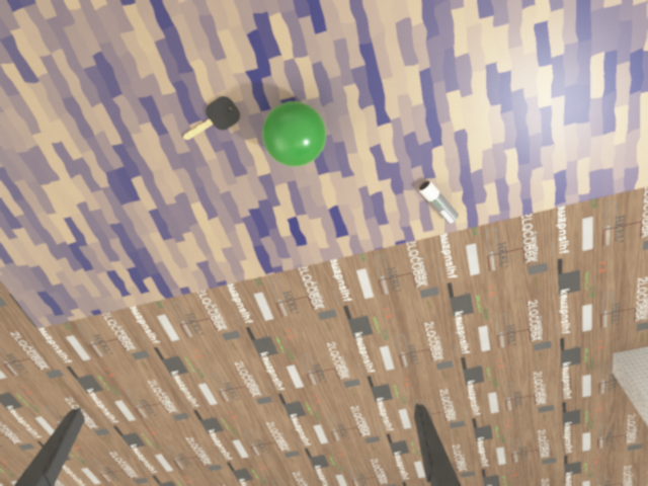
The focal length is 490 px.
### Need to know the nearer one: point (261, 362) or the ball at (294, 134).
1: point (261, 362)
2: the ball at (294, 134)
2: the ball at (294, 134)

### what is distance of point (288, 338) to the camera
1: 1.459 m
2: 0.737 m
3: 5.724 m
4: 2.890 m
1: 1.459 m

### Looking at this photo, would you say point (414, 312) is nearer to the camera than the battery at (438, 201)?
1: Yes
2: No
2: No

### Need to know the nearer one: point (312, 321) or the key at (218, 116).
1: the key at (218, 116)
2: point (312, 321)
1: the key at (218, 116)

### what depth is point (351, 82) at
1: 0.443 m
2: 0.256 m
1: 0.443 m

